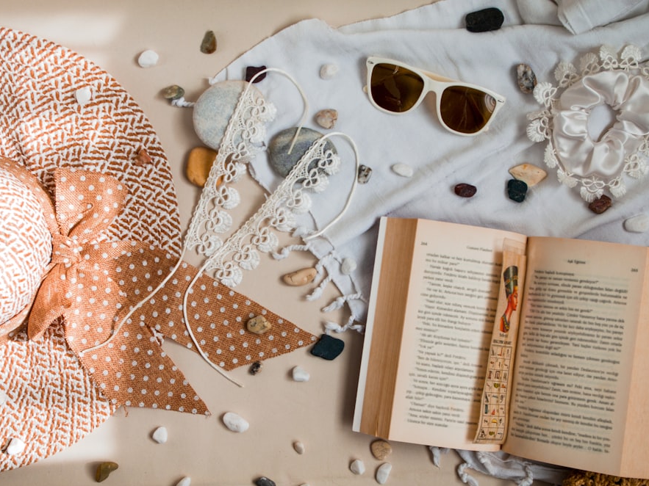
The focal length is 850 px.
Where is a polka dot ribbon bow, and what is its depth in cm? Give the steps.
Location: (120, 287)
Edges: (54, 238), (231, 368)
Span in pixels = sqrt((231 - 54)**2 + (368 - 238)**2) = 220 px
Physical span ~ 20.2 cm
Distance from the camera = focal length * physical span / span in pixels = 850 * 20.2 / 220 = 78.0 cm
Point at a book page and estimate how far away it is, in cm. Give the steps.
Location: (447, 335)
Edges: (432, 443), (463, 227)
Span in pixels = sqrt((463 - 432)**2 + (443 - 227)**2) = 218 px
Physical span ~ 20.2 cm
Distance from the camera = focal length * physical span / span in pixels = 850 * 20.2 / 218 = 78.8 cm
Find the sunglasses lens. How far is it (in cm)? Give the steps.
Location: (466, 109)
Edges: (439, 105), (492, 112)
Span in pixels = sqrt((492 - 439)**2 + (112 - 105)**2) = 53 px
Physical span ~ 5.1 cm
Distance from the camera = focal length * physical span / span in pixels = 850 * 5.1 / 53 = 81.8 cm
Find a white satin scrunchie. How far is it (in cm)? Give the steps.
Location: (616, 136)
Edges: (563, 165), (644, 78)
Span in pixels = sqrt((644 - 563)**2 + (165 - 78)**2) = 119 px
Physical span ~ 11.2 cm
Distance from the camera = focal length * physical span / span in pixels = 850 * 11.2 / 119 = 80.0 cm
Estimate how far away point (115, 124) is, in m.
0.788
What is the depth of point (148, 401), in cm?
79.7
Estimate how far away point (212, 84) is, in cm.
82.4
